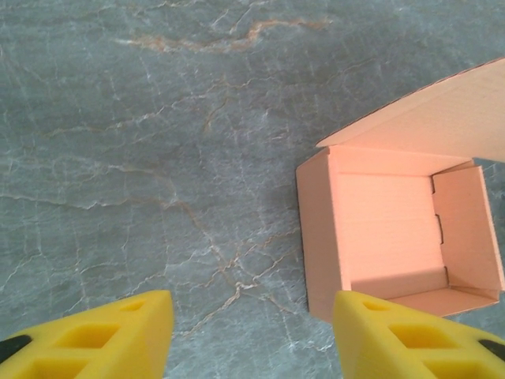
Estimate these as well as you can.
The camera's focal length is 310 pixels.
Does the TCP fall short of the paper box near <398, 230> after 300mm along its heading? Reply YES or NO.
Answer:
NO
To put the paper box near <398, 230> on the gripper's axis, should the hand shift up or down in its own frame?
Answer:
down
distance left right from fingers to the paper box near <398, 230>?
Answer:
right: 4.8in
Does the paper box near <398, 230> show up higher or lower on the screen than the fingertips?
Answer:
higher
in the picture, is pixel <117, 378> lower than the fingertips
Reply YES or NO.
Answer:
YES
